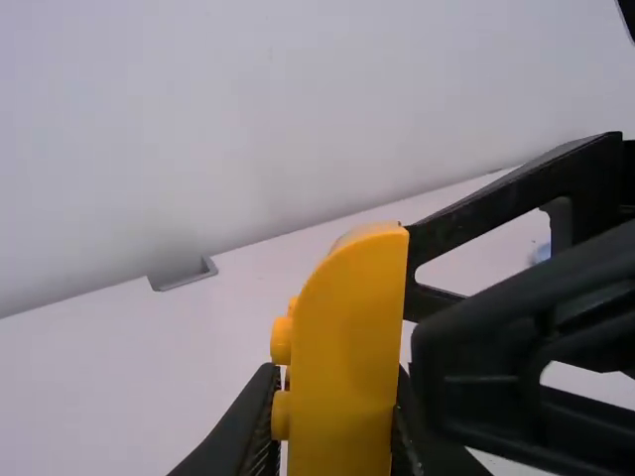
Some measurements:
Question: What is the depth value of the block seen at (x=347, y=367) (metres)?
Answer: 0.067

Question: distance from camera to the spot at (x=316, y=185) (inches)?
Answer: 19.2

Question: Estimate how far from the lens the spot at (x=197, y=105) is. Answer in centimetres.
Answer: 35.4

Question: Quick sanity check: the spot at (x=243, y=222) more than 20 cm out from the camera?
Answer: yes

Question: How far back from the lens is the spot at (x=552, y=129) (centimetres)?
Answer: 74.6

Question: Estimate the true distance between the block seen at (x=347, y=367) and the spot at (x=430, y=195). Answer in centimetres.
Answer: 55.5

